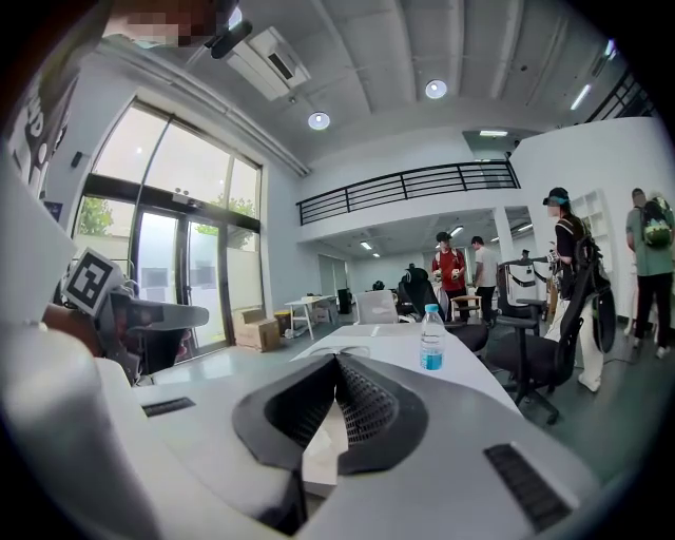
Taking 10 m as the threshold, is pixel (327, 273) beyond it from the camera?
no
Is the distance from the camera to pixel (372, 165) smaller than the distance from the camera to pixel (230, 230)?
no
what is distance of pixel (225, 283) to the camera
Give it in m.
3.00
